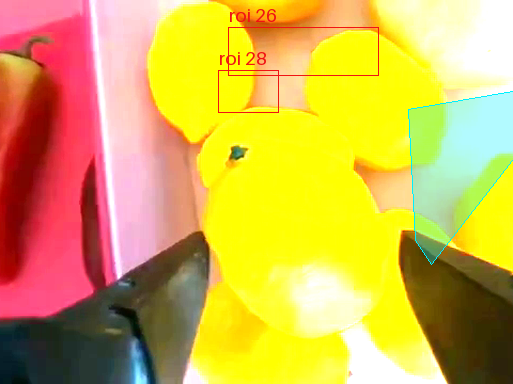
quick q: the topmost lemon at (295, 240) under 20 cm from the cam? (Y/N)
Y.

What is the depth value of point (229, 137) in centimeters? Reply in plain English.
In camera coordinates, point (229, 137) has a depth of 13.7 cm.

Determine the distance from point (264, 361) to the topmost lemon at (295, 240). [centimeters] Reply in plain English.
Between point (264, 361) and the topmost lemon at (295, 240), the distance is 5.5 cm.

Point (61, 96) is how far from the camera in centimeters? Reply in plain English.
In camera coordinates, point (61, 96) has a depth of 21.2 cm.

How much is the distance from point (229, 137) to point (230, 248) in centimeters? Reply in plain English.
Straight-line distance, point (229, 137) to point (230, 248): 6.0 cm.

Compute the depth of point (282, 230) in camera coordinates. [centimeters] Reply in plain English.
The camera is separated from point (282, 230) by 8.5 cm.

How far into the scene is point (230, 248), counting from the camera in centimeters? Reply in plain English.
The z-distance from the camera to point (230, 248) is 8.8 cm.

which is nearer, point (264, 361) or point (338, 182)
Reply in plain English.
Comparing point (264, 361) with point (338, 182), the nearer to the camera is point (338, 182).

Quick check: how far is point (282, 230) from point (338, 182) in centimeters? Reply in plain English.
Point (282, 230) and point (338, 182) are 2.1 cm apart.

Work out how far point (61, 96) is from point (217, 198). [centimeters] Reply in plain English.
The actual distance between point (61, 96) and point (217, 198) is close to 17.1 cm.

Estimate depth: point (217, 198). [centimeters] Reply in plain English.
Along the camera's viewing axis, point (217, 198) is 9.2 cm out.

